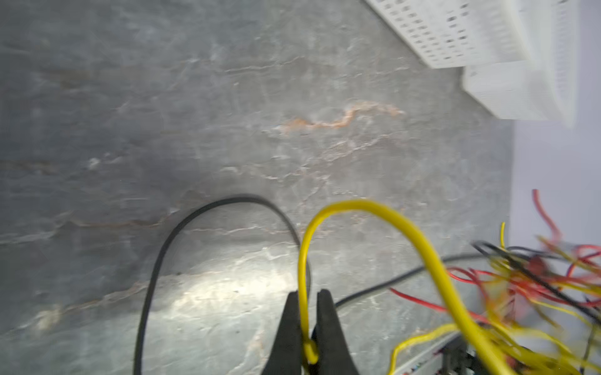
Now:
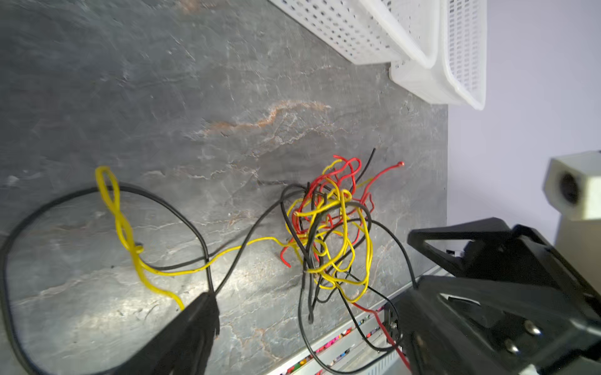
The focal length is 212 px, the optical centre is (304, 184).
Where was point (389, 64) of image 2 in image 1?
[462, 71]
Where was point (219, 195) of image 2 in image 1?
[290, 201]
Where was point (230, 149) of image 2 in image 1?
[305, 149]
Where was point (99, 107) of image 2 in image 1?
[185, 91]
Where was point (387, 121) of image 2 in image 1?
[456, 134]
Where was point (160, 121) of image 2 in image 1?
[240, 112]
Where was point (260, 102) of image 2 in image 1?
[338, 100]
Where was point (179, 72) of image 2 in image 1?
[263, 60]
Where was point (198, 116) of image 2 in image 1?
[277, 110]
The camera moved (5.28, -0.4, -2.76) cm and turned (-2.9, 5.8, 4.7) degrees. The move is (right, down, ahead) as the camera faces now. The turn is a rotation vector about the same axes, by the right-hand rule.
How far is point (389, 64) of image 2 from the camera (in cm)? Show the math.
In image 1: (462, 71)
Lens distortion: small, but non-square pixels can throw off triangulation
Depth by eye ≈ 40.3 cm
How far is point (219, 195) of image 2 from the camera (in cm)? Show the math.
In image 1: (290, 201)
Lens distortion: small
With the camera's turn undone = (290, 201) rotated by (2.9, -5.8, -4.7) degrees = (269, 192)
Disparity in x = 269 − 219 = 50 px
Pixels from centre = 269 − 304 = -35 px
Depth = (focal length × move right − pixels from centre × move ahead) / disparity = (212 × 5.28 − (-35) × (-2.76)) / 50 = (1119.36 − 96.6) / 50 = 1022.76 / 50 = 20.5 cm
